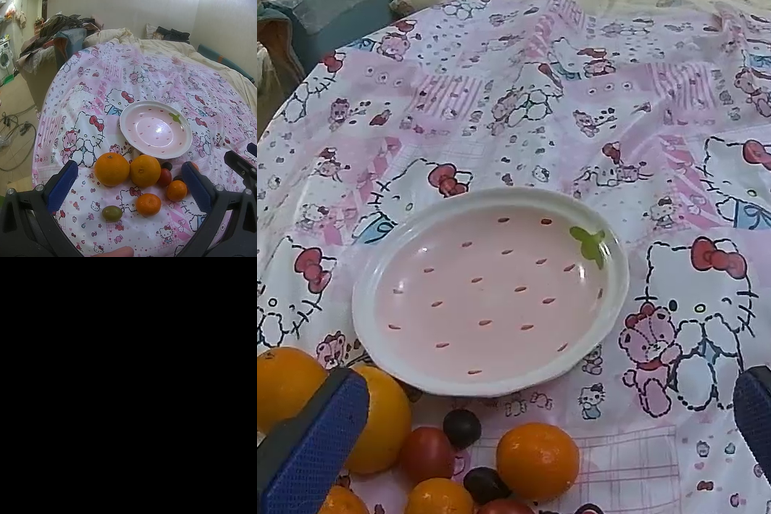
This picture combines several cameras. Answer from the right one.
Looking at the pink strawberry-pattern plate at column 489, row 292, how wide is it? Roughly 195 millimetres
